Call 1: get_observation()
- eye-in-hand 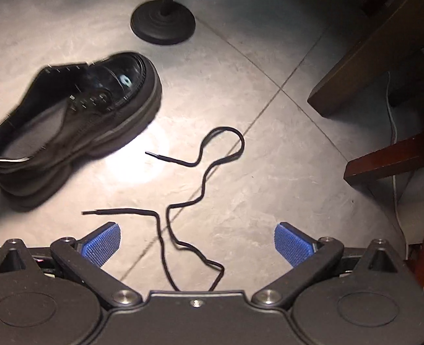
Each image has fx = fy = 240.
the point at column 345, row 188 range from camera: 16.3 inches
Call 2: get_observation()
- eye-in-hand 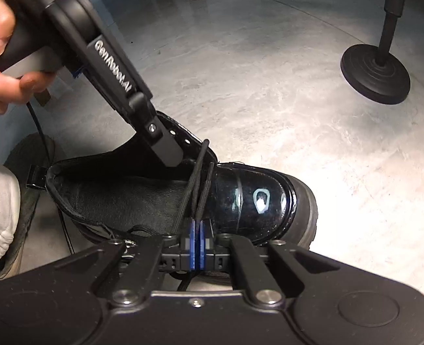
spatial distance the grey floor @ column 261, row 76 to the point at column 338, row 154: 6.2 inches
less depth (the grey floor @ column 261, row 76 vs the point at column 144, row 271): The point at column 144, row 271
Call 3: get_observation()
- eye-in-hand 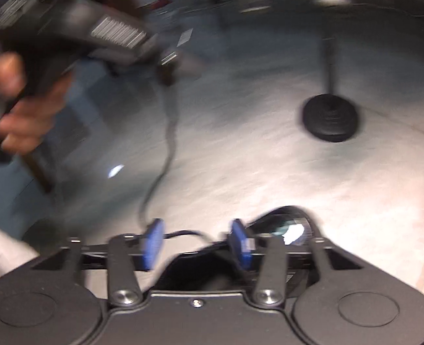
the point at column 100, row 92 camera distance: 31.3 inches
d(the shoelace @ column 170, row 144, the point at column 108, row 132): 8.7 inches
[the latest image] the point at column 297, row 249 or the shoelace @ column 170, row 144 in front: The point at column 297, row 249
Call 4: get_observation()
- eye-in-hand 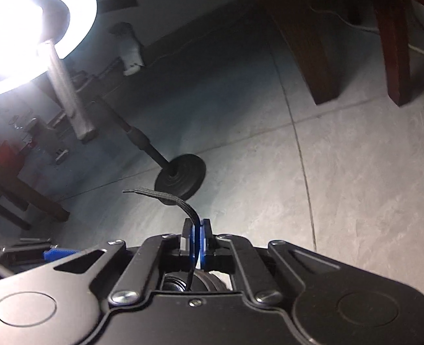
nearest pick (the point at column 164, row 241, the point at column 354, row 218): The point at column 164, row 241
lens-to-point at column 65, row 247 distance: 21.6 inches
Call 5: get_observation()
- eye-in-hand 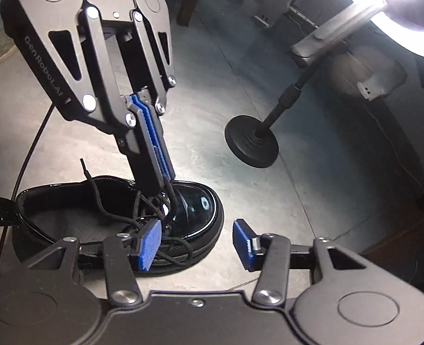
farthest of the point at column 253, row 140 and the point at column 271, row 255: The point at column 253, row 140
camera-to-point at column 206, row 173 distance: 15.0 inches
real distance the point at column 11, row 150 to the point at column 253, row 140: 15.7 inches
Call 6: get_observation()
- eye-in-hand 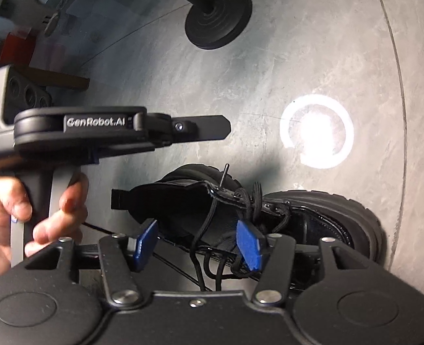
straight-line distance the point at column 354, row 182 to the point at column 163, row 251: 10.9 inches
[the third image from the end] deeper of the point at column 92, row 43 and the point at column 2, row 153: The point at column 2, row 153
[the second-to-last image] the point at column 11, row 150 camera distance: 9.8 inches
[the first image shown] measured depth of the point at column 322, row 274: 2.8 inches
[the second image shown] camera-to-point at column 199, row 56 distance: 14.8 inches
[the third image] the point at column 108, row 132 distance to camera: 22.5 inches
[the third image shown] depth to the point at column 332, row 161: 12.9 inches
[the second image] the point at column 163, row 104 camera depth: 13.7 inches
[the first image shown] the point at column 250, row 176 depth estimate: 13.9 inches
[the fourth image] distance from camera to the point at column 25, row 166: 62.8 inches
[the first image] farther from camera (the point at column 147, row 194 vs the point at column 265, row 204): The point at column 265, row 204
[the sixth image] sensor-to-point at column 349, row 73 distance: 8.2 inches
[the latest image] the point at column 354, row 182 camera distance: 8.1 inches
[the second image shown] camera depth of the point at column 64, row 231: 11.9 inches
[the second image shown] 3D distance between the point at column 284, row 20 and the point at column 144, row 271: 18.1 inches
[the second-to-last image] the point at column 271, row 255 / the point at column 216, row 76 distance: 19.9 inches
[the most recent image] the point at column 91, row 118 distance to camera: 4.7 inches
